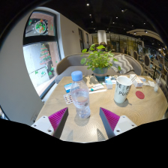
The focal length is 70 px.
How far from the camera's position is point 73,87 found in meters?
0.191

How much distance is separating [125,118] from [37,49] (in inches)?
53.14

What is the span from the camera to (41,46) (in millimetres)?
900

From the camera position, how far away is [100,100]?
0.366 metres

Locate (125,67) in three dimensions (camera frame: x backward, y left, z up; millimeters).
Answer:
(-1113, -840, 337)

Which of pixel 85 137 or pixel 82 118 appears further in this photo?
pixel 82 118

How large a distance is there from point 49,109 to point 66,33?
2.198 meters

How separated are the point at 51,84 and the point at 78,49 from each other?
2385 millimetres

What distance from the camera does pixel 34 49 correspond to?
74.1cm

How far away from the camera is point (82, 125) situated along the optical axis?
248 millimetres

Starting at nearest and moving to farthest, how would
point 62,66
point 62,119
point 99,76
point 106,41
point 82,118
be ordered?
1. point 62,119
2. point 82,118
3. point 99,76
4. point 62,66
5. point 106,41

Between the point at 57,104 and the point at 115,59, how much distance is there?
539mm

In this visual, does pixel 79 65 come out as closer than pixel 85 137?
No

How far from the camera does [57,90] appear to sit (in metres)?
0.498

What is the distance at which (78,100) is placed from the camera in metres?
0.199

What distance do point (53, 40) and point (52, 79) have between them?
0.981 m

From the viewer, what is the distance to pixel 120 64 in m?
1.136

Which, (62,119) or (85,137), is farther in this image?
(85,137)

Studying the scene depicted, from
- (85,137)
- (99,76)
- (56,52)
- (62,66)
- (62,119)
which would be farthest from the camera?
(56,52)

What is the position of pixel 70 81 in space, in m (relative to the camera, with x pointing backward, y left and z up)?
(-0.601, 0.126, 0.021)

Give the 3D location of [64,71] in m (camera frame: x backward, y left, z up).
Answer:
(-1.379, 0.446, 0.264)

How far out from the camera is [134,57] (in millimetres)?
2232

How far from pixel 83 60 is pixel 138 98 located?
19.12 inches
